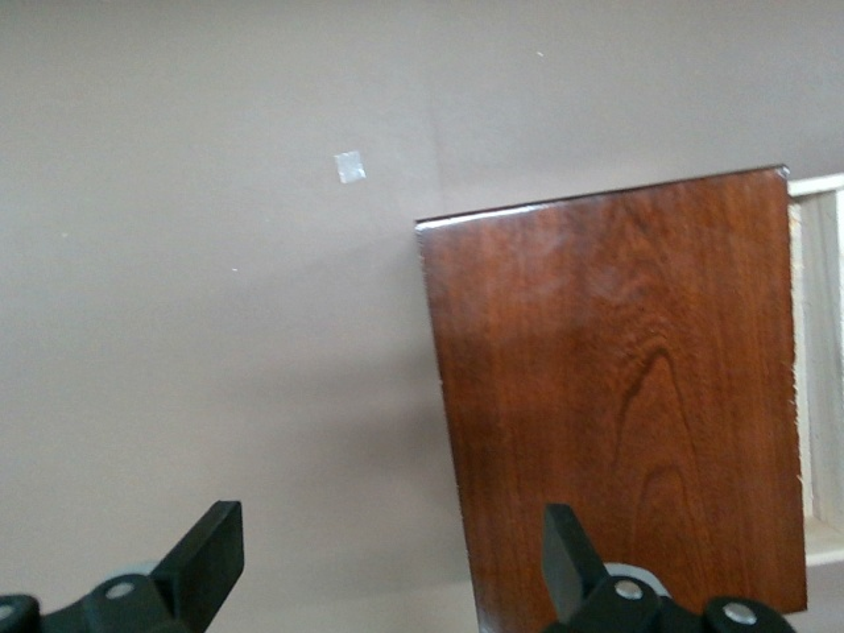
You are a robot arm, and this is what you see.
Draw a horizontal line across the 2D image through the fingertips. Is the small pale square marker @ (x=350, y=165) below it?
no

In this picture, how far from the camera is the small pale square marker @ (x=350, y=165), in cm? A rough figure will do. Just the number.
54

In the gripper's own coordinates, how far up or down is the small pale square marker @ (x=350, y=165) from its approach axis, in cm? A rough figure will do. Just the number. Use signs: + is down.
-19

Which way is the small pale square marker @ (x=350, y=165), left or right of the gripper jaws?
left

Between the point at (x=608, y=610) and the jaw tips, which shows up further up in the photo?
the jaw tips

